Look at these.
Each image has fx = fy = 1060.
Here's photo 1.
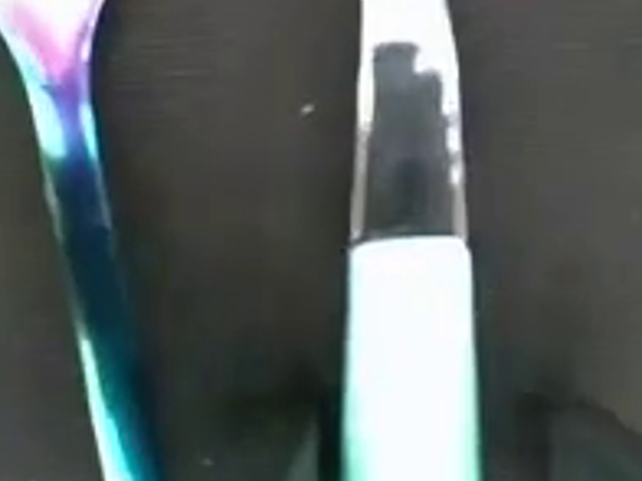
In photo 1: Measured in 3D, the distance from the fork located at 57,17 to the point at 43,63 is 4 millimetres.
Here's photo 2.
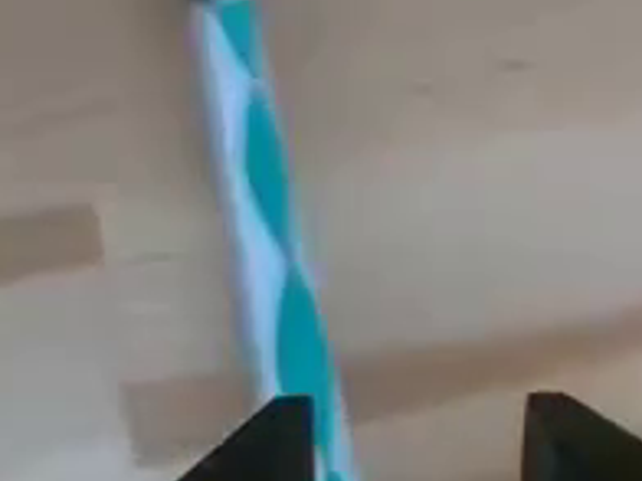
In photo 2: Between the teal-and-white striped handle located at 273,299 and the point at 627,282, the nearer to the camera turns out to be the teal-and-white striped handle located at 273,299.
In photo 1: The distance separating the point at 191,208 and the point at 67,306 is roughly 16 millimetres.
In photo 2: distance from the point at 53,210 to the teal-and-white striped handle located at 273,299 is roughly 32 millimetres
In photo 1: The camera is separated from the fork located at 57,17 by 87 millimetres.
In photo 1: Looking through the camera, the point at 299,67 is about 98 millimetres away.
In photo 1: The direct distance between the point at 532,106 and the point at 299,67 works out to 23 millimetres.
